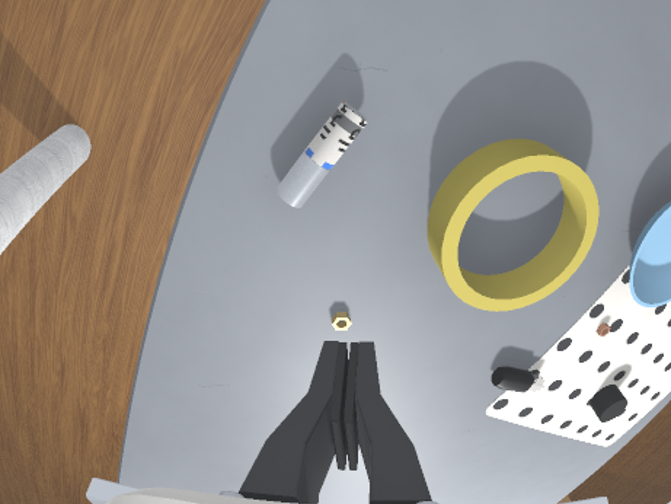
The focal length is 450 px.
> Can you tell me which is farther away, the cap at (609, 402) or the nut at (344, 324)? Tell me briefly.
the cap
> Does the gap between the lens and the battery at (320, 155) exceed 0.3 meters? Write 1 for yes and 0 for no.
0
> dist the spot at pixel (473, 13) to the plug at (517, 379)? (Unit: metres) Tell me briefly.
Around 0.239 meters.
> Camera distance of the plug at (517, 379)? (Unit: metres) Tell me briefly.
The depth is 0.288 meters.
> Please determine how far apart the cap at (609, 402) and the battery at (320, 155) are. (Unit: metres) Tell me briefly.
That's roughly 0.336 meters.
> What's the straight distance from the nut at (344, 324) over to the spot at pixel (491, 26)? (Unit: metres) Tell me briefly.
Straight line: 0.175 meters.
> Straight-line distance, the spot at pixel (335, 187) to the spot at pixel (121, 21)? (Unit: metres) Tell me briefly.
My estimate is 0.742 meters.
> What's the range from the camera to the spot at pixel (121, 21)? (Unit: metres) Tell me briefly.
Estimated at 0.690 meters.
